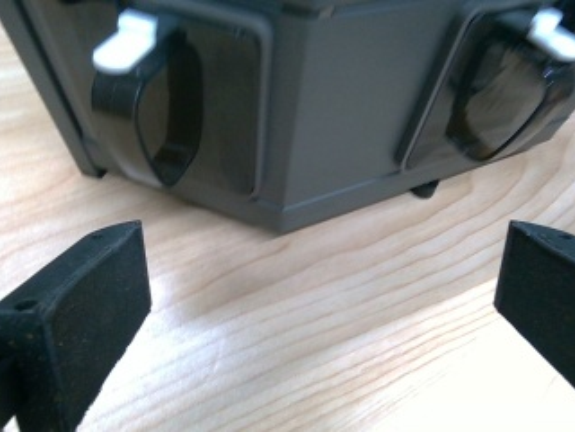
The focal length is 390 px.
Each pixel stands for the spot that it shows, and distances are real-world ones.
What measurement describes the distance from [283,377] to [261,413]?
16mm

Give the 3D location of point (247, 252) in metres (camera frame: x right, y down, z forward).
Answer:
(-0.020, 0.018, 0.188)

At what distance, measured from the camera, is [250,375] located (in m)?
0.158

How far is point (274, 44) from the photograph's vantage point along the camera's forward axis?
0.375 ft

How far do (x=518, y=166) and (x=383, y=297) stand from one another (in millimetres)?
141

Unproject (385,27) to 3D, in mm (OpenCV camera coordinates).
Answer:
(31, -59, 122)

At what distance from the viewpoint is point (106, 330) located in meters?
0.074

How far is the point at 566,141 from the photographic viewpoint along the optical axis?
27.3 cm

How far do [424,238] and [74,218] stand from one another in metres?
0.177

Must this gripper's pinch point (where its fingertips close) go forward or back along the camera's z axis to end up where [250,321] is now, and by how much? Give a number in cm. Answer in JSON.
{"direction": "forward", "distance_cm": 5.7}

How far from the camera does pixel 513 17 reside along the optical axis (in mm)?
146

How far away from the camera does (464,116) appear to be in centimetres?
18.5

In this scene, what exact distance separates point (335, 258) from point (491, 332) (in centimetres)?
8.1

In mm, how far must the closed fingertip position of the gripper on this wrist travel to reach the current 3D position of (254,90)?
54

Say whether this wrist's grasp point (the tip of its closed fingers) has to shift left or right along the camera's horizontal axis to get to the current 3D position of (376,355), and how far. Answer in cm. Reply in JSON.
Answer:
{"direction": "right", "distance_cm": 3.1}

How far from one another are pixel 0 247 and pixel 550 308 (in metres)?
0.204

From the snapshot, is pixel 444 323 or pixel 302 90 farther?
pixel 444 323

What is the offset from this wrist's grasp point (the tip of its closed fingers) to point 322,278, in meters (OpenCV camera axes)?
(0.009, 0.022, 0.073)

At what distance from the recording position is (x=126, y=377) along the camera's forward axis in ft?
0.495

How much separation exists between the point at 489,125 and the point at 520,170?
92 millimetres

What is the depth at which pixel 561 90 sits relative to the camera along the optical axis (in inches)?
5.94

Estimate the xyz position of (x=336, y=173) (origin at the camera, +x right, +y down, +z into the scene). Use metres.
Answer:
(0.022, -0.019, 0.173)

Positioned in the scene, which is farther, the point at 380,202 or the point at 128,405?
the point at 380,202

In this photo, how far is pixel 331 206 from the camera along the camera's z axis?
0.193 meters

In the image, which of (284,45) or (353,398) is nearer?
(284,45)
